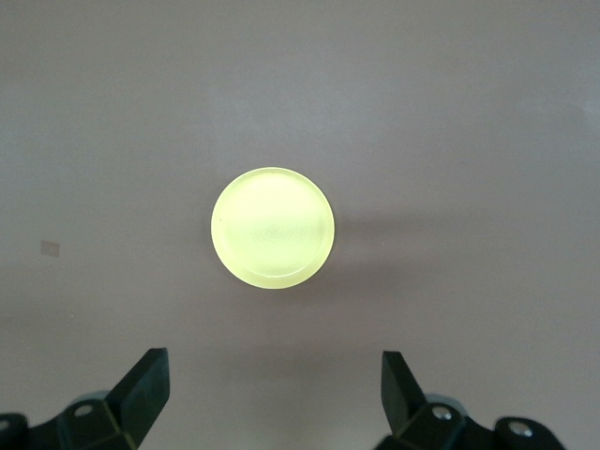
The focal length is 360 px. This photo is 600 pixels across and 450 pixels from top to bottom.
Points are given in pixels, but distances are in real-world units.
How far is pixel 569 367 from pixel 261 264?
52.9cm

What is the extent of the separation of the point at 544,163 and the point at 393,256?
26.3 centimetres

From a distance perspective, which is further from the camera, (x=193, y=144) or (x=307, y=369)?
(x=307, y=369)

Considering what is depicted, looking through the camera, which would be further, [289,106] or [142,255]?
[142,255]

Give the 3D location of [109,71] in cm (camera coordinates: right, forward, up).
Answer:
(-28.6, 53.2, 22.9)

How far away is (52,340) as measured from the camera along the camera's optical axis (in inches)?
23.64

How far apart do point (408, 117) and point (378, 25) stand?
0.14 m

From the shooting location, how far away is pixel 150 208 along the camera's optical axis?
0.56 m

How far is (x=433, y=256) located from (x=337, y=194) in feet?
0.58

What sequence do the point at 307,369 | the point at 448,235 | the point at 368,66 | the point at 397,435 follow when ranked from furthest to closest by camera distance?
1. the point at 307,369
2. the point at 448,235
3. the point at 368,66
4. the point at 397,435

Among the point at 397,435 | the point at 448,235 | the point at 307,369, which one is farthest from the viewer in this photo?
the point at 307,369

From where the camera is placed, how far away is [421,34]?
0.51 m

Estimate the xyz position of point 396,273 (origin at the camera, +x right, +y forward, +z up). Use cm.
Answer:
(14.7, 57.0, -7.4)

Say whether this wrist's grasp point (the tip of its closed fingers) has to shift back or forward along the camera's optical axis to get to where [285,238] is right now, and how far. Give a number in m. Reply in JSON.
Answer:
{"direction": "forward", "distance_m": 0.396}

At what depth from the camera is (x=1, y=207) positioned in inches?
22.32

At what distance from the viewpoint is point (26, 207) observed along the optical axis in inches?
22.29

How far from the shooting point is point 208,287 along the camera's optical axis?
0.58 meters

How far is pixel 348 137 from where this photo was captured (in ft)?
1.77

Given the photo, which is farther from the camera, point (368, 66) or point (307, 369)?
point (307, 369)

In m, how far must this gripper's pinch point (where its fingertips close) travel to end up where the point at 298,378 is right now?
0.48

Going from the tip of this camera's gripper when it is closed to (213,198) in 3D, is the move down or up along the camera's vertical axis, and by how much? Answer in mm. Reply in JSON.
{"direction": "up", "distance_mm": 103}

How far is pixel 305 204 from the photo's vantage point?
551mm

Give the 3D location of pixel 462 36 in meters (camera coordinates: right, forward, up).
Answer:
(0.229, 0.513, 0.272)

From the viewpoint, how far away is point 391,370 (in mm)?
130

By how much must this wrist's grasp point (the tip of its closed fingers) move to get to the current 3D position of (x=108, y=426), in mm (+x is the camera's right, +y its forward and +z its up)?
(-44, -63, 4)

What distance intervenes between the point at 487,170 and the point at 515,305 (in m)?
0.22

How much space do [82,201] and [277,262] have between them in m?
0.32
